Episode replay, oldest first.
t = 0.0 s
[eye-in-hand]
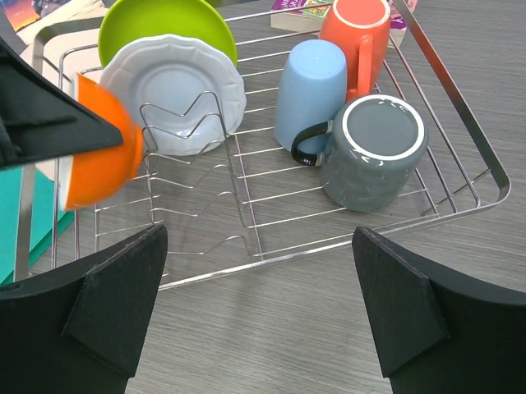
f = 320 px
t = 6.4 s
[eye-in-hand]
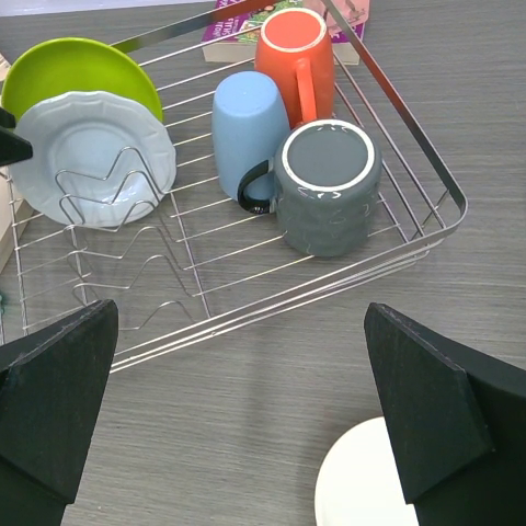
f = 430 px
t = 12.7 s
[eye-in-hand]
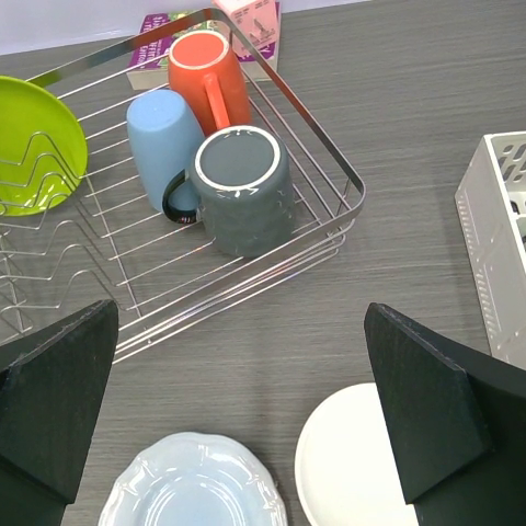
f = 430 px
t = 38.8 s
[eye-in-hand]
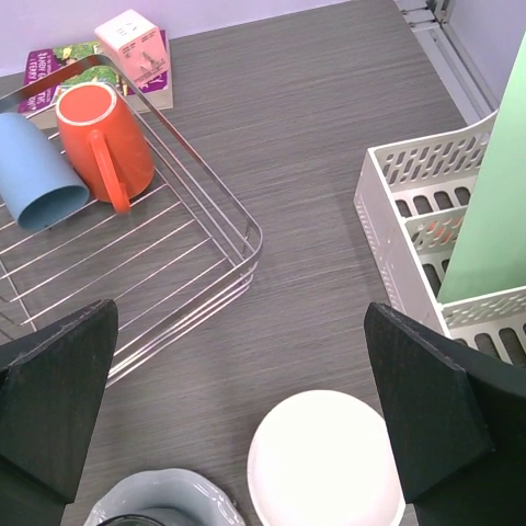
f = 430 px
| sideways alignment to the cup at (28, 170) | Left: 21 cm. |
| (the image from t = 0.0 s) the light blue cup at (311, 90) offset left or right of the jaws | Right: 4 cm. |
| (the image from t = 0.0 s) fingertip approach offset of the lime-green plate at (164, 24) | 28 cm. |
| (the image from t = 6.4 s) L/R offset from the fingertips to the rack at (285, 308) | Right: 4 cm. |
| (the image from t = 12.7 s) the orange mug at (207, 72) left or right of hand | Left. |
